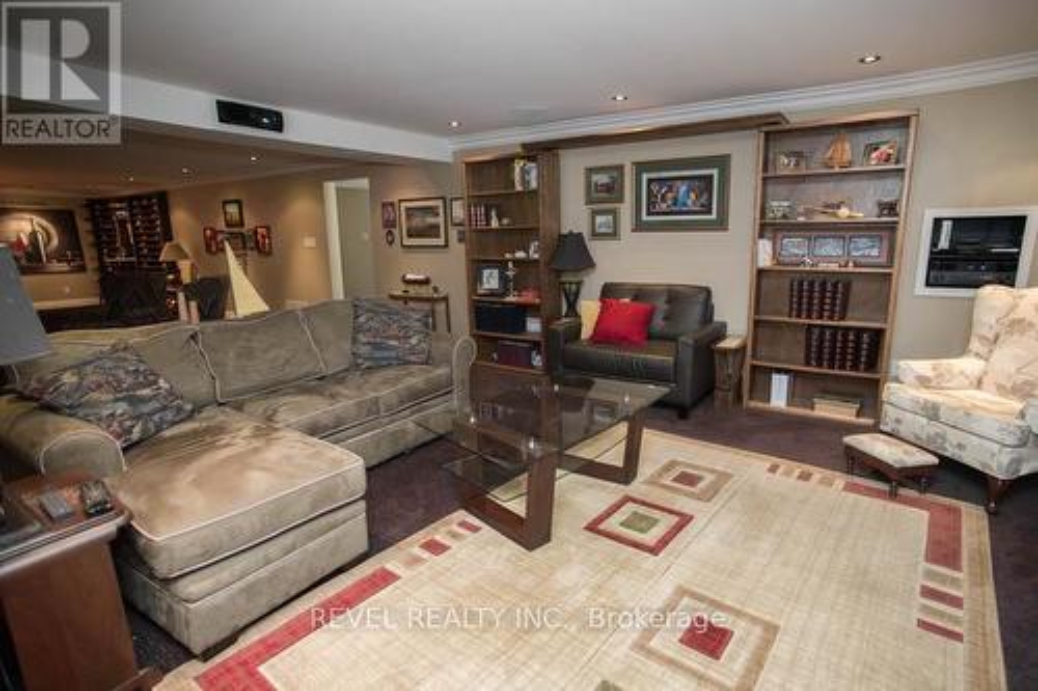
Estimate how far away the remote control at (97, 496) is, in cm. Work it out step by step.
Edges: (97, 480), (97, 516)
True size parallel to the image plane ≈ 10.0 cm
Apparent size = 516 - 480 = 36 px
Focal length ≈ 530 px
Distance = focal length * true size / apparent size = 530 * 10.0 / 36 = 147.2 cm
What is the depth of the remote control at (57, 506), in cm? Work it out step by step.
Edges: (46, 492), (65, 519)
True size parallel to the image plane ≈ 9.1 cm
Apparent size = sqrt((65 - 46)^2 + (519 - 492)^2) = 33 px
Distance = focal length * true size / apparent size = 530 * 9.1 / 33 = 146.2 cm
